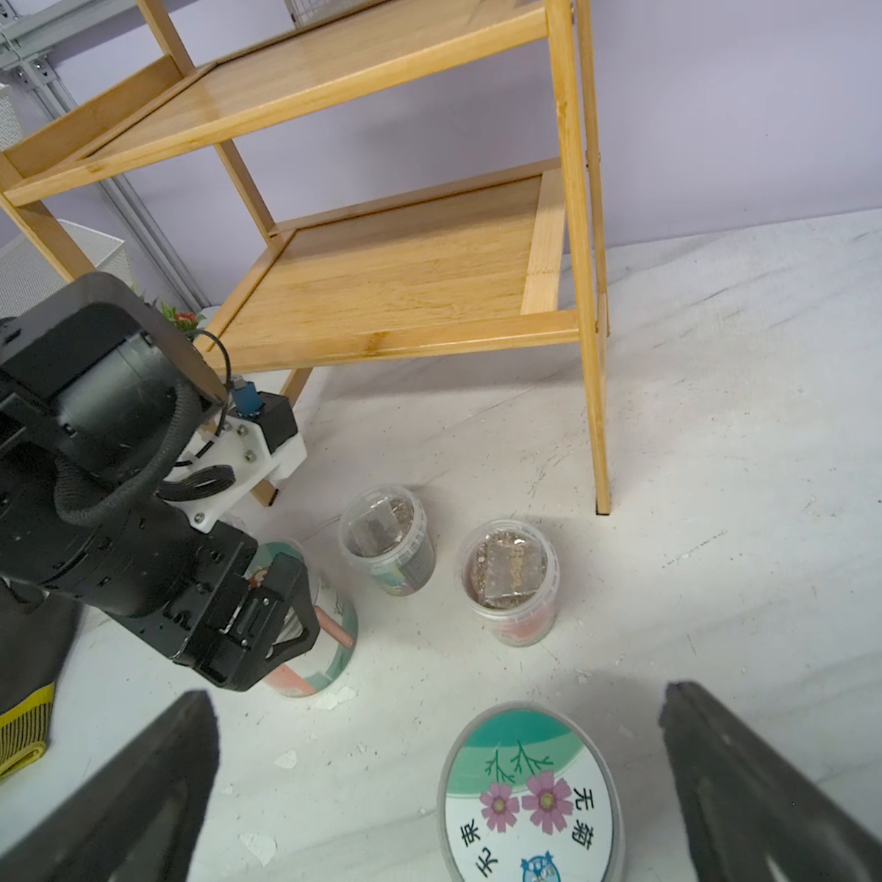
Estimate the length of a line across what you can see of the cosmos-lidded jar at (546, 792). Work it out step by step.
Actual size ≈ 8.0 cm
Edge pixels: (439, 792), (614, 792)
Apparent size = 614 − 439 = 175 px
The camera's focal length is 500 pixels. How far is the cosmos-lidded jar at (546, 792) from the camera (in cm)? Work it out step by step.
Depth = focal length × actual size ÷ apparent size = 500 × 8.0 ÷ 175 = 22.9 cm
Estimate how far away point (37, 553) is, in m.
0.201
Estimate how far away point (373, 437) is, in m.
0.542
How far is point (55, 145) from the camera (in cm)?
33.4
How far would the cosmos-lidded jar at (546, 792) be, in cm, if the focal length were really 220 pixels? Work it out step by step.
Depth = focal length × actual size ÷ apparent size = 220 × 8.0 ÷ 175 = 10.1 cm
